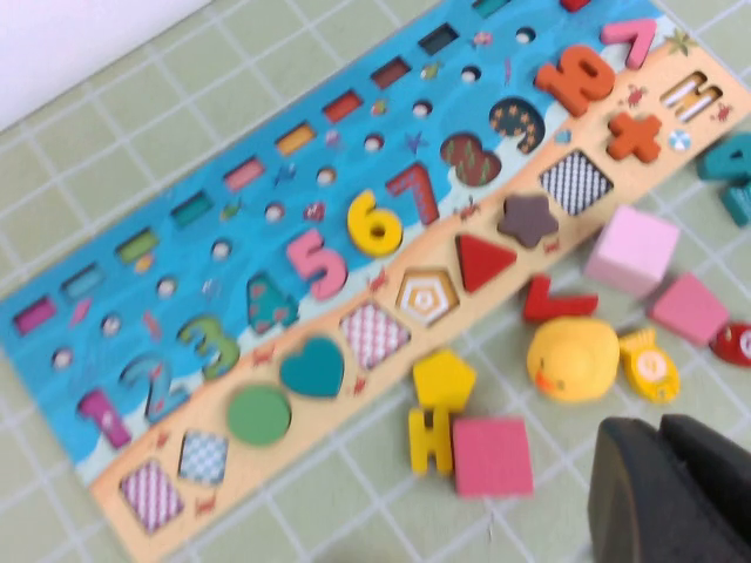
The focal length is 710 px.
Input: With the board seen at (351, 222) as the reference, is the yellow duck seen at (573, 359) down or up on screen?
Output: down
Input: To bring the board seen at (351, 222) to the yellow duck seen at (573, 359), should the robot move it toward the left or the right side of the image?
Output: right
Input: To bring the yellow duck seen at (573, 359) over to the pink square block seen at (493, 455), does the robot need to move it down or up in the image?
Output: down
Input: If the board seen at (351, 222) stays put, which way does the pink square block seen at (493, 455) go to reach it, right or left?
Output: left
